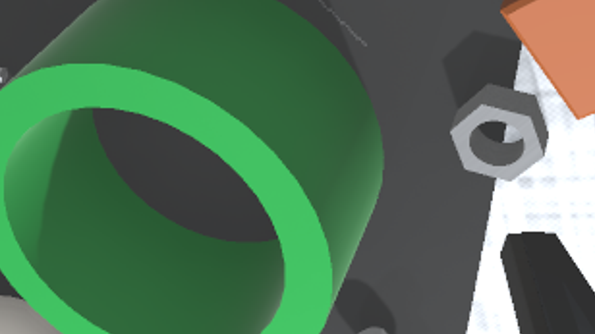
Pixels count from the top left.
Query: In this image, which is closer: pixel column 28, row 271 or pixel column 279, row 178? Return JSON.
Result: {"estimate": "pixel column 279, row 178"}
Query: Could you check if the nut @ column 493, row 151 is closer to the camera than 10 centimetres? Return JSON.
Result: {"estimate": false}
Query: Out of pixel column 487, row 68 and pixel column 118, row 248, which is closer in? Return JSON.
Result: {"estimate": "pixel column 487, row 68"}
